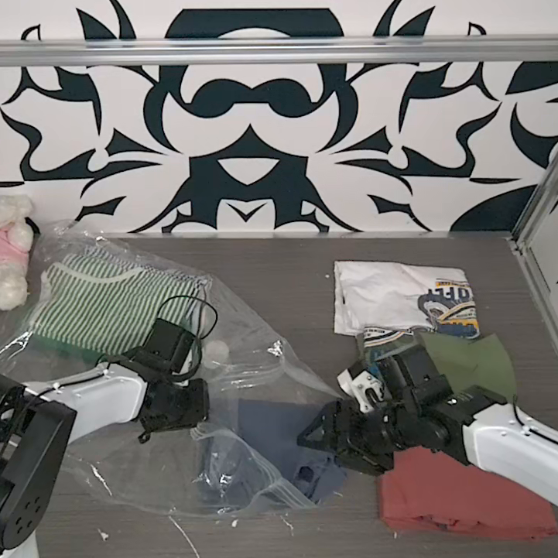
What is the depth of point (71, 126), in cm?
107.0
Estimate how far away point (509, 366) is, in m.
0.976
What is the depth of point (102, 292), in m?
1.089
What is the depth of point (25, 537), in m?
0.506
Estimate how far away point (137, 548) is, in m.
0.846
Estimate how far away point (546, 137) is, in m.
1.093
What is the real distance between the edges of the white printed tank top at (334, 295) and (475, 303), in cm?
25.8
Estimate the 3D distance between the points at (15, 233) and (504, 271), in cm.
97.4
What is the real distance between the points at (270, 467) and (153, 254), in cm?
52.1
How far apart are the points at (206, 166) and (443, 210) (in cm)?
51.1
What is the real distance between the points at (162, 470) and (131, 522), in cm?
8.8
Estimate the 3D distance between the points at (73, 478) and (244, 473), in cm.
25.0
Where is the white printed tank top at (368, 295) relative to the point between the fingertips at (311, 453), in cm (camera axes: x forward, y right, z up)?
27.1, 14.8, 22.6
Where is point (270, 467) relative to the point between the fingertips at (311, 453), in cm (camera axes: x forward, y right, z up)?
-2.4, -6.1, -1.4
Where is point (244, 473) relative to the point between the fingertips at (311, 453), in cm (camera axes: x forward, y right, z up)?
2.0, -9.6, -3.5
